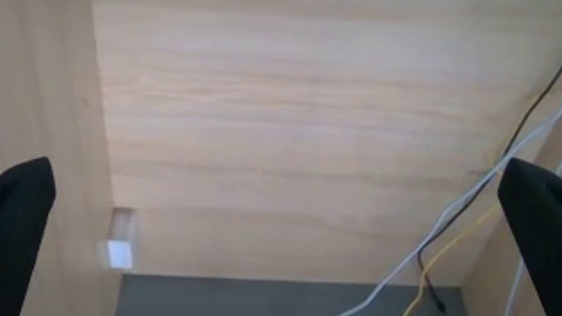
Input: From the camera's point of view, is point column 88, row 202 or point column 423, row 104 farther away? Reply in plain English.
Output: The farther one is point column 423, row 104.
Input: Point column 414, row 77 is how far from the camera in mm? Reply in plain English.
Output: The camera is 966 mm from point column 414, row 77.
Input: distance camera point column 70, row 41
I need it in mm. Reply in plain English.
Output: Roughly 698 mm from the viewpoint.
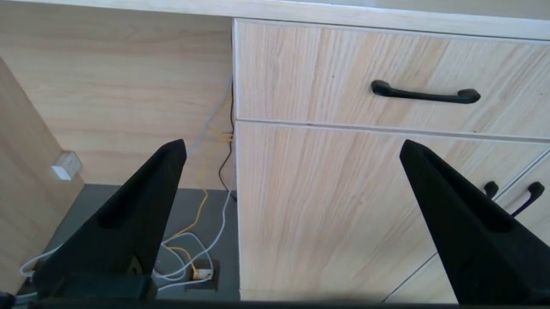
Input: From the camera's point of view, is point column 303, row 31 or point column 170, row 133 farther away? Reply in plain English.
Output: The farther one is point column 170, row 133.
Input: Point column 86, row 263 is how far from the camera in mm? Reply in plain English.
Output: The camera is 71 mm from point column 86, row 263.
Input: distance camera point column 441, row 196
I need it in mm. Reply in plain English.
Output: Roughly 101 mm from the viewpoint.
